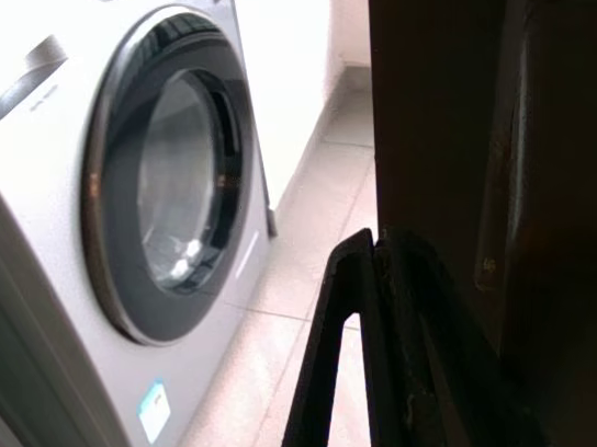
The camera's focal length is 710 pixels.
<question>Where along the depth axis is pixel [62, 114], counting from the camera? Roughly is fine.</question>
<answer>3 feet</answer>
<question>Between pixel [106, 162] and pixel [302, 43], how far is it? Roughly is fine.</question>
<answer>3 feet</answer>
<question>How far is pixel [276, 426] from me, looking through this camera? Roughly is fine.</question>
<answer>4 feet</answer>
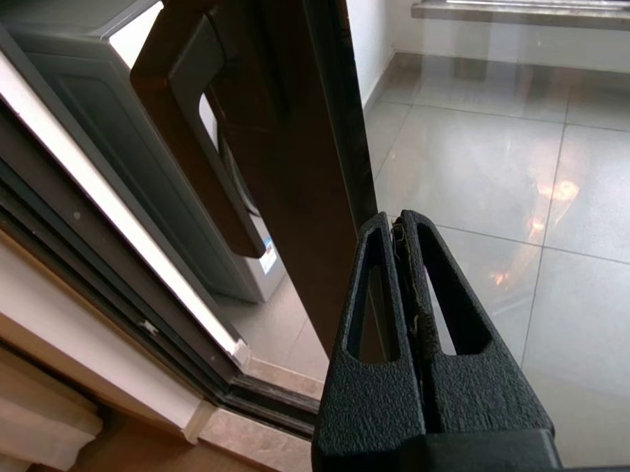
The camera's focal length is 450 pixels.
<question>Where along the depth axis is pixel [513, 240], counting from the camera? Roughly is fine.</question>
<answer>4 feet</answer>
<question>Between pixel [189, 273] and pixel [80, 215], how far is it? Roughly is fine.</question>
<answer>1 foot</answer>
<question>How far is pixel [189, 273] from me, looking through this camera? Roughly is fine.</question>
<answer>3 feet</answer>
